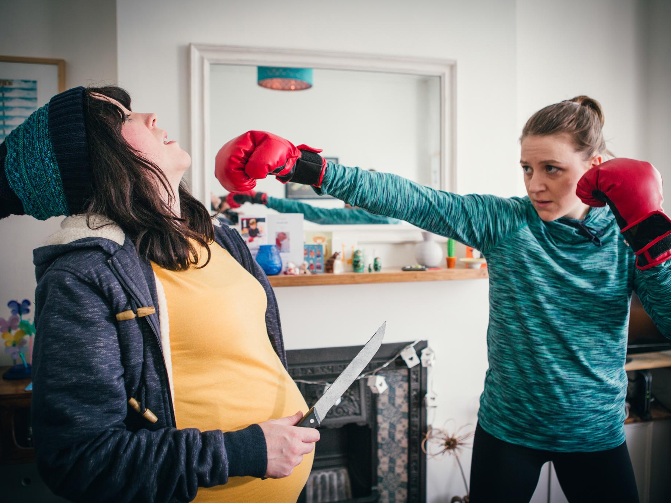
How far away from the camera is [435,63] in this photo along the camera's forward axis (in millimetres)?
1815

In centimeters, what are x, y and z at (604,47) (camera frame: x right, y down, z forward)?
(149, -113, 219)

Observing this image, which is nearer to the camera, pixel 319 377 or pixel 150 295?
pixel 150 295

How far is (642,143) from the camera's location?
7.40 ft

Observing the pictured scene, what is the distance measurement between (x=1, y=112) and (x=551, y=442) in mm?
2404

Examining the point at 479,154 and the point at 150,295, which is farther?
the point at 479,154

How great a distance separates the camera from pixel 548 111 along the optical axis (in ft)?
3.20

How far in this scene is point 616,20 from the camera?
86.3 inches

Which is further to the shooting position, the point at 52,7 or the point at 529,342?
the point at 52,7

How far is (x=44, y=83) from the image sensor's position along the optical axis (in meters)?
1.79

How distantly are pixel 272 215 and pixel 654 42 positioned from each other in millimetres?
2319

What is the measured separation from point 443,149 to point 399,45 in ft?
1.64

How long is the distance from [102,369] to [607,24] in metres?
2.83

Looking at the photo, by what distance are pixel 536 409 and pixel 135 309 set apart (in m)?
0.96

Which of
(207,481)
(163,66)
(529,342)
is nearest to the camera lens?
(207,481)

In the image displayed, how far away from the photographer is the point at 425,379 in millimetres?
1855

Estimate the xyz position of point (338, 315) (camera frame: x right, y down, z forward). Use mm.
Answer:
(13, 289, 1794)

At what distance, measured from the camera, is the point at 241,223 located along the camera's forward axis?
1.70 m

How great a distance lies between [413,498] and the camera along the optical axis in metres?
1.87

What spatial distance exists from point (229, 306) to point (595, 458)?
995 millimetres

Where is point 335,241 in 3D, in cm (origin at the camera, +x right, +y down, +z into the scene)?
(0, -4, 180)

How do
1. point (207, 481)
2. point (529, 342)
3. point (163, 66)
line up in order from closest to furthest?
point (207, 481) < point (529, 342) < point (163, 66)

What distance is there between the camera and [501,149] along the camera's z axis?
1878 millimetres
